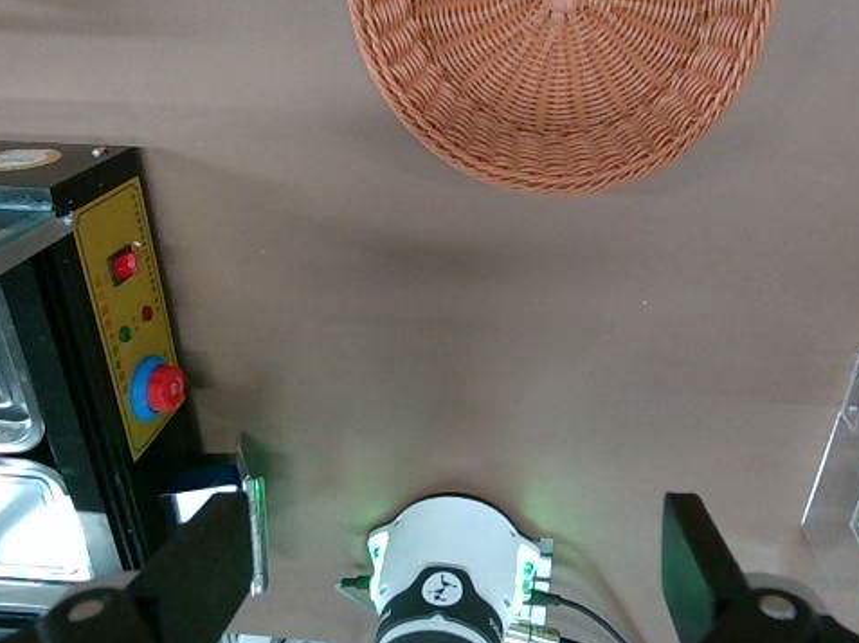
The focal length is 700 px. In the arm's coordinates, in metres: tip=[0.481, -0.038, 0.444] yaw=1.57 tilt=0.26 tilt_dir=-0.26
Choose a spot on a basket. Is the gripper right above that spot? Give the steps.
Basket: pixel (564, 0)
Going straight down, the gripper lands at: (531, 128)
Gap right in the image ≈ 0.025 m
Gap up in the image ≈ 0.095 m
Image right, in the arm's axes = (cos(yaw), sin(yaw)) = (cos(1.57), sin(1.57)) = (0.001, 1.000)
Image up, in the arm's axes = (-sin(yaw), cos(yaw)) = (-1.000, 0.001)
Move = gap right × image right + gap up × image up = 0.025 × (0.001, 1.000) + 0.095 × (-1.000, 0.001) = (-0.095, 0.025) m
New position = tip + move = (0.481, -0.038) + (-0.095, 0.025) = (0.386, -0.013) m
Length of the move = √((-0.095)² + 0.025²) = 0.098 m
Lined up (within 0.02 m)? 0.098 ≥ 0.02, so no
